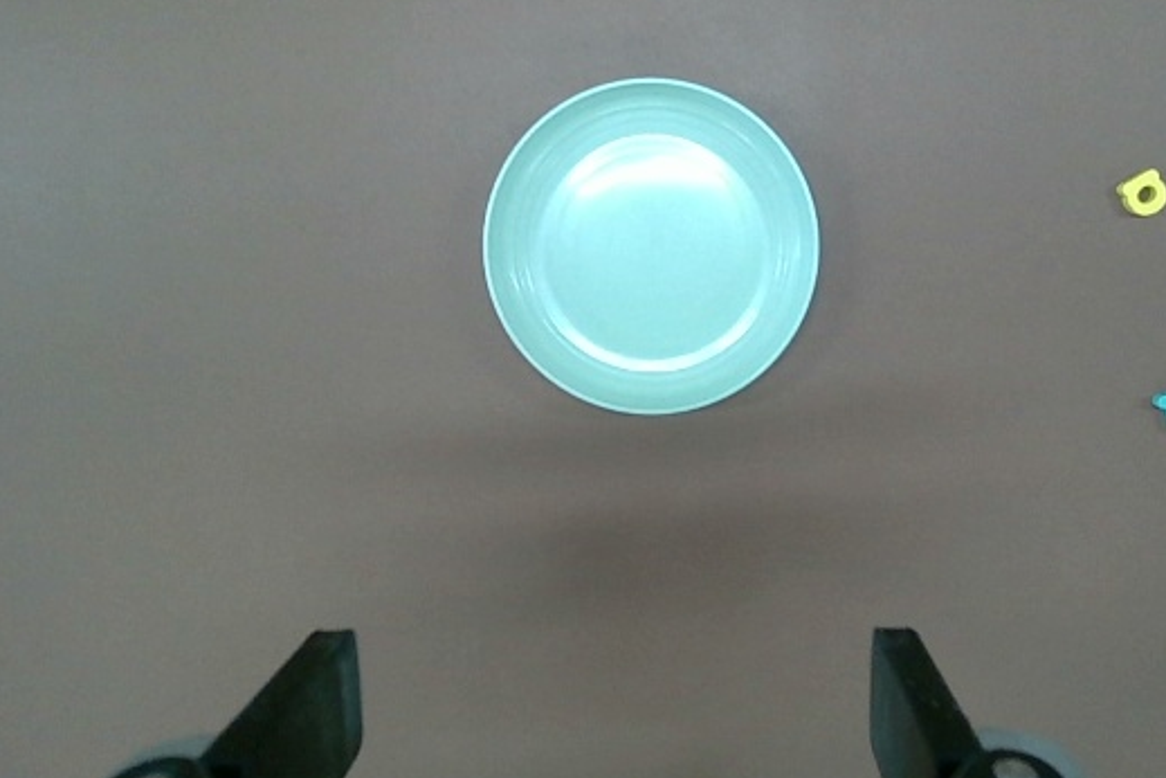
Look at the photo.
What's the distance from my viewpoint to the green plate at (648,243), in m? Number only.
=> 0.530
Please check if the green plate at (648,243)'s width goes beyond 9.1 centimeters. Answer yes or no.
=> yes
